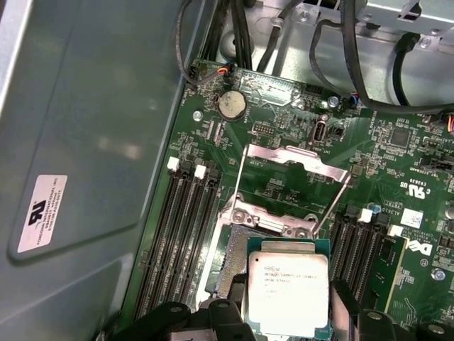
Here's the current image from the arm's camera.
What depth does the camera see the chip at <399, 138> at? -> 19.9 cm.
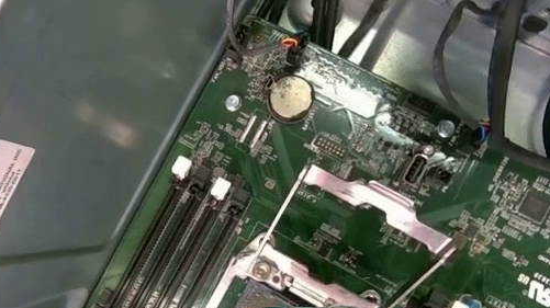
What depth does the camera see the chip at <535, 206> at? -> 19.8 cm.
